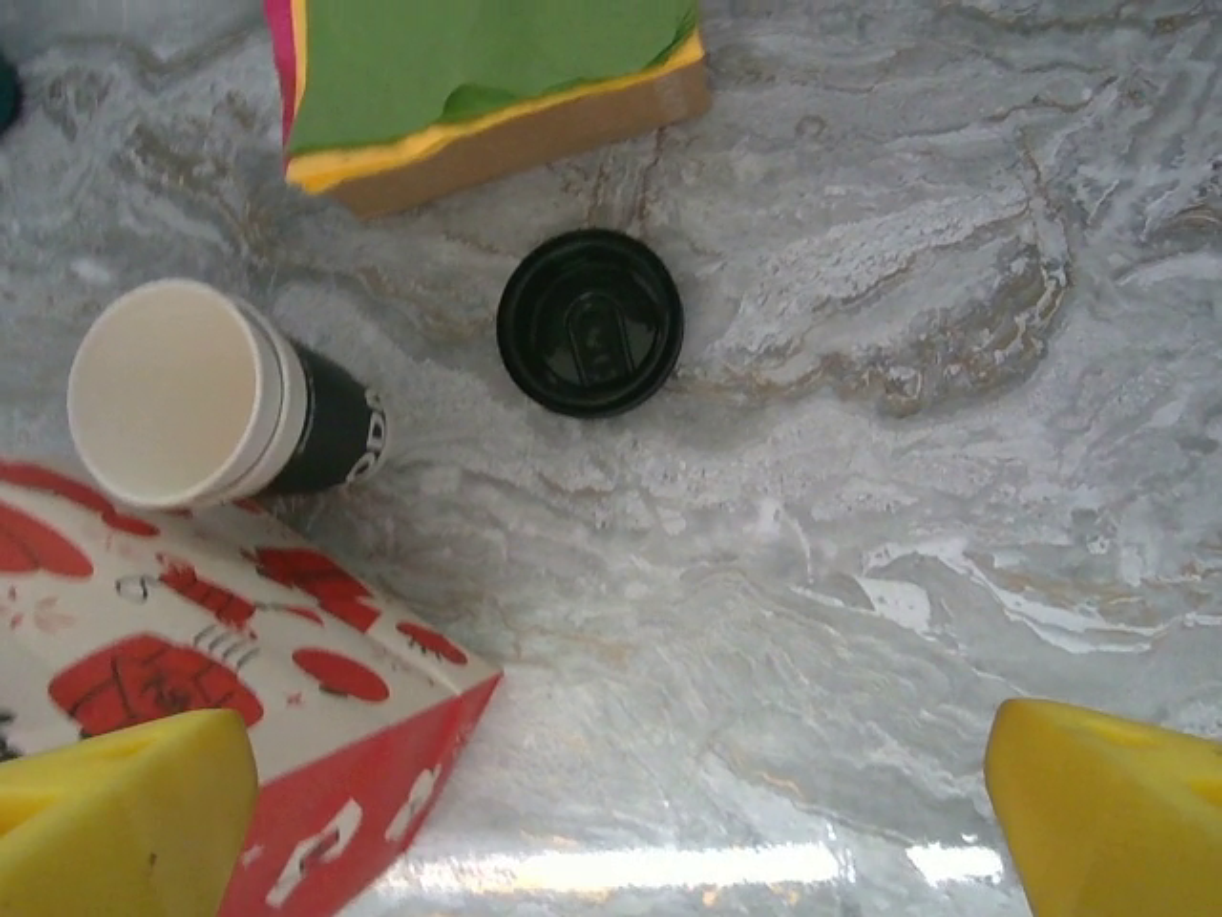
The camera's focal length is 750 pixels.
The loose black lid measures 90 millimeters across.
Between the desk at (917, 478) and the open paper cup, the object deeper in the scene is the desk.
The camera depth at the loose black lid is 369 millimeters.
